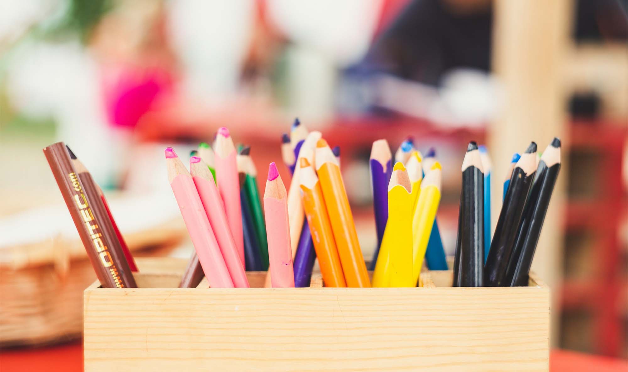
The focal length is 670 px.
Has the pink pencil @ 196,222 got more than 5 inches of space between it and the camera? yes
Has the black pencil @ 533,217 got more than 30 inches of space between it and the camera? no
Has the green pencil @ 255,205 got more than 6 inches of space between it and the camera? yes
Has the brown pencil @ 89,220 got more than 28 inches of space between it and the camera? no
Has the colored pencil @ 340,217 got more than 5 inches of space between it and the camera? yes
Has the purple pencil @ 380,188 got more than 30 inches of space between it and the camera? no
